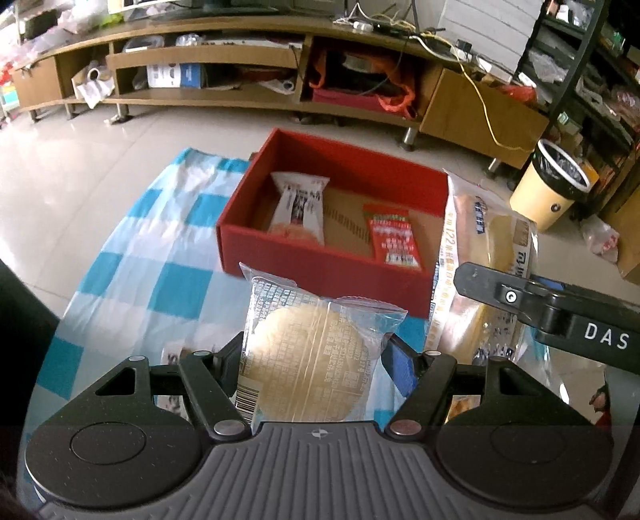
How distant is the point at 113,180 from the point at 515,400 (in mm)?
998

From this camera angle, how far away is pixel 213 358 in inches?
4.08

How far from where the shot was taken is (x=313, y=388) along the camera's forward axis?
12.4 centimetres

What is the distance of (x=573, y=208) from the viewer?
1.046 meters

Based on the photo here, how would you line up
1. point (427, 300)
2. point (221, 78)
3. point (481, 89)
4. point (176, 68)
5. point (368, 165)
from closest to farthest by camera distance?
point (427, 300)
point (368, 165)
point (481, 89)
point (176, 68)
point (221, 78)

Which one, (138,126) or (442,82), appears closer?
(442,82)

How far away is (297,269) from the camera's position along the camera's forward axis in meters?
0.263

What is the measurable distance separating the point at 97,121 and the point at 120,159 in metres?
0.422

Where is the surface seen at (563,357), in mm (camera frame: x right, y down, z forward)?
(695, 247, 620)

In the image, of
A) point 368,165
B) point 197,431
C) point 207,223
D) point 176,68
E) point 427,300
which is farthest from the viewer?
point 176,68

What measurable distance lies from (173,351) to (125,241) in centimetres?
15.6

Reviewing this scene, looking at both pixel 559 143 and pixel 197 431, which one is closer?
pixel 197 431

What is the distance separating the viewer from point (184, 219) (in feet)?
1.053

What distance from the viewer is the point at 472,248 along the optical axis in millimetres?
147

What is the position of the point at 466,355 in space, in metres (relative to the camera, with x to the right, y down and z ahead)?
(0.085, 0.049, 0.154)

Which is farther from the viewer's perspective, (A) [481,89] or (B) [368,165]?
(A) [481,89]

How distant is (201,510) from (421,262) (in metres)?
0.327

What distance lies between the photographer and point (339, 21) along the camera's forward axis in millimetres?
713

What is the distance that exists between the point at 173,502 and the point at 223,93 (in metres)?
1.069

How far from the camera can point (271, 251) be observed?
0.247 meters

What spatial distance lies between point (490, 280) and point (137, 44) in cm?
116.2

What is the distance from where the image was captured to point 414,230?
0.374 metres

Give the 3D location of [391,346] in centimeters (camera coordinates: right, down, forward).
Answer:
(3.2, 3.4, 12.9)
